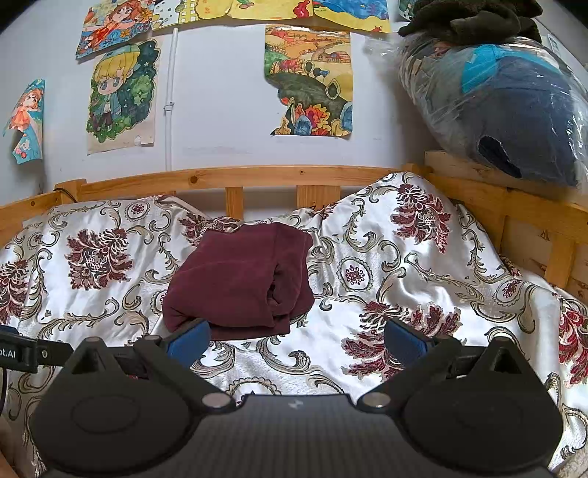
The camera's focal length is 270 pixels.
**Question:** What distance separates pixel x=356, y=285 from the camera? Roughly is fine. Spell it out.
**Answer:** Forty-six centimetres.

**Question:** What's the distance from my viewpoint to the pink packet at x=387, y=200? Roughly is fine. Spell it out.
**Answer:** Not in the image.

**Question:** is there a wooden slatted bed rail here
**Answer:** Yes.

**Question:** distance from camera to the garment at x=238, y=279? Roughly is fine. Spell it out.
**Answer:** Thirty-seven centimetres.

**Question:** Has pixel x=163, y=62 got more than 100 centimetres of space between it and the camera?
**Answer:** No.

